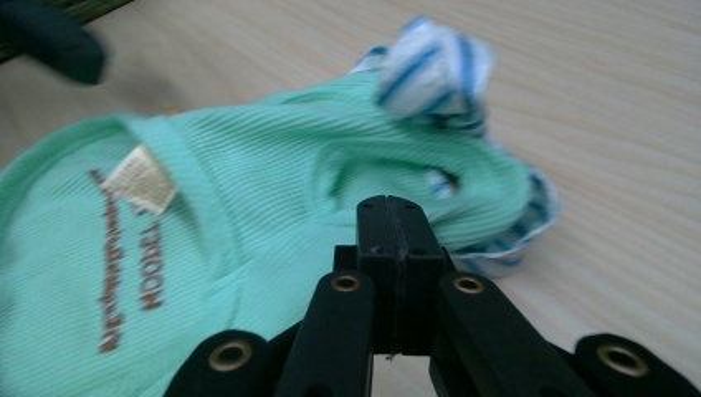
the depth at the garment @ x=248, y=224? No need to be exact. 15 cm
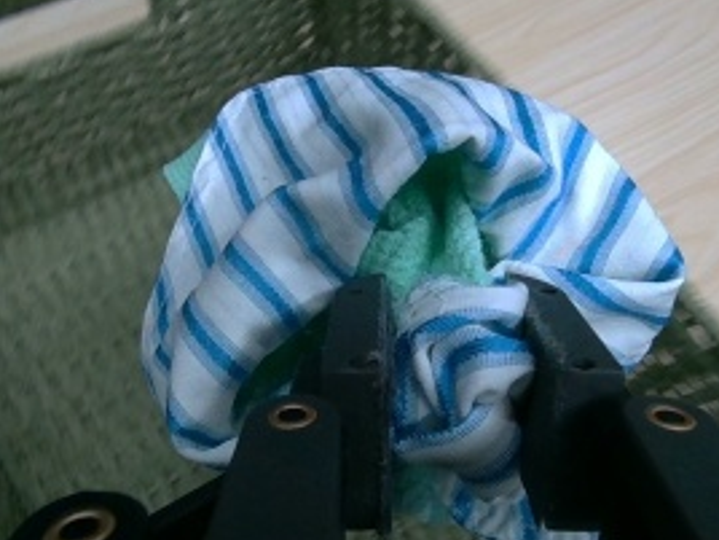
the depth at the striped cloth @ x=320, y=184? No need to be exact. 10 cm
